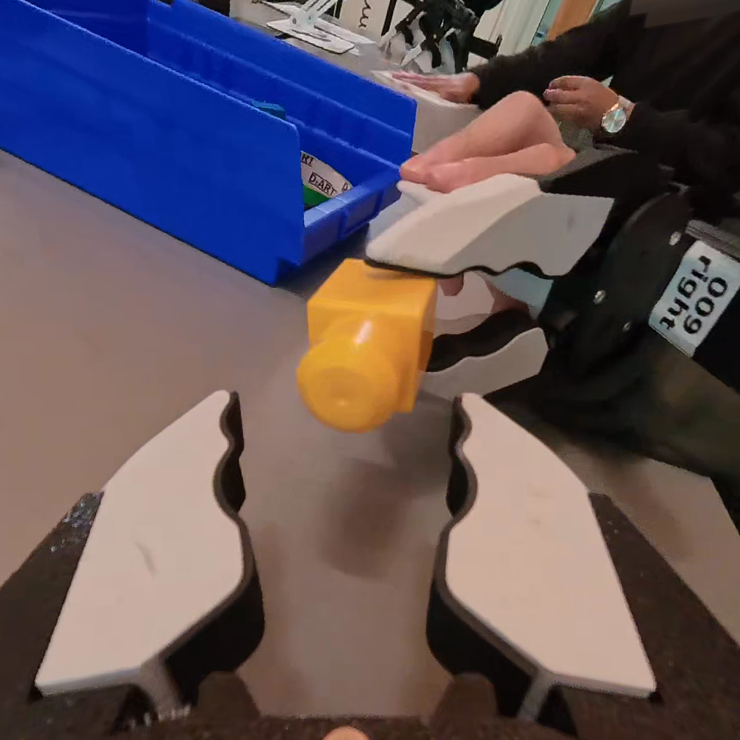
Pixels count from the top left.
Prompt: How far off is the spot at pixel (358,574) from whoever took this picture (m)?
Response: Along the camera's viewing axis, the spot at pixel (358,574) is 0.187 m out.

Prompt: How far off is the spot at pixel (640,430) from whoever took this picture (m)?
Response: Along the camera's viewing axis, the spot at pixel (640,430) is 0.330 m out.

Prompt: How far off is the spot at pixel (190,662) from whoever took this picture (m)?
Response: Along the camera's viewing axis, the spot at pixel (190,662) is 0.058 m out.

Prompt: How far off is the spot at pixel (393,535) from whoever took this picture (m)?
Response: Along the camera's viewing axis, the spot at pixel (393,535) is 0.208 m out.

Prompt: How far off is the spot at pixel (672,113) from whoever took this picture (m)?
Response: Along the camera's viewing axis, the spot at pixel (672,113) is 0.931 m out.

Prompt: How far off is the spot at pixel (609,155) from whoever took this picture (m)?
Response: Along the camera's viewing axis, the spot at pixel (609,155) is 0.166 m out.

